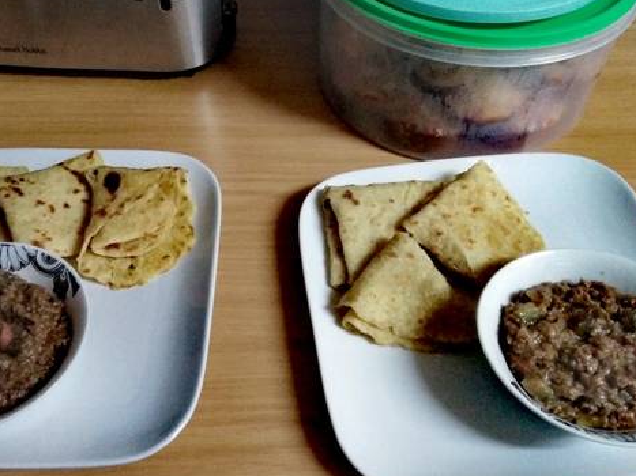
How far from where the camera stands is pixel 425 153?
2.49 ft

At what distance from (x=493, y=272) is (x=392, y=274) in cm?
10

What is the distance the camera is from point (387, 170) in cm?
73

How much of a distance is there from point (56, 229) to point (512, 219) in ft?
1.54

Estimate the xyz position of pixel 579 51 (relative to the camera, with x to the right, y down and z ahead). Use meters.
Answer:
(0.26, -0.19, 0.67)

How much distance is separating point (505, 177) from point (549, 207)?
56 mm

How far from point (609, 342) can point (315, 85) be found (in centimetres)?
48

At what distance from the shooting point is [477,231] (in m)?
0.66

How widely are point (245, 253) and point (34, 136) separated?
0.32 metres

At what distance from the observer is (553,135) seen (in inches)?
30.7

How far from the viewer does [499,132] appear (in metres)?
0.74

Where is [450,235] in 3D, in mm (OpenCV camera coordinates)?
(131, -2, 653)

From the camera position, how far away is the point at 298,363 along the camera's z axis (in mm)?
585

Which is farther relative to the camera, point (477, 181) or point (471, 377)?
point (477, 181)

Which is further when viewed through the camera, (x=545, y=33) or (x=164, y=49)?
(x=164, y=49)

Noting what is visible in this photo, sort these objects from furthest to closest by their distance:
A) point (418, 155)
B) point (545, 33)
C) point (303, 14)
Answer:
point (303, 14), point (418, 155), point (545, 33)

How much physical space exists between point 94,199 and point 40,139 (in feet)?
0.50

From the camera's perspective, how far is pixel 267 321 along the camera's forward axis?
0.61 meters

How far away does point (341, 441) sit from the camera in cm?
52

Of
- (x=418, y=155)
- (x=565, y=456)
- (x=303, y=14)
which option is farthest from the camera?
(x=303, y=14)

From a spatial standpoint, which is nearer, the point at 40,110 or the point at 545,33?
the point at 545,33

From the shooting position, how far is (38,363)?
1.78 ft

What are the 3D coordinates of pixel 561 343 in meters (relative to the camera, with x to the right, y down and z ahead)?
(0.21, 0.09, 0.57)
